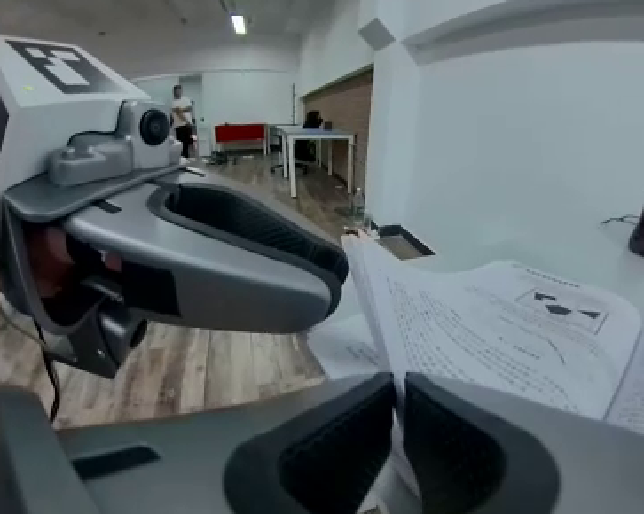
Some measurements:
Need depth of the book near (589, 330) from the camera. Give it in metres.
Roughly 0.149 metres.
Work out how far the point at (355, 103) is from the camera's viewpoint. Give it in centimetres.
Roughly 298.7 centimetres.
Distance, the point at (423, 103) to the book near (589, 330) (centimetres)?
Roughly 190.2 centimetres.
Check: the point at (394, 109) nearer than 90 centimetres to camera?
No.
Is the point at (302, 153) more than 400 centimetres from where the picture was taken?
Yes.
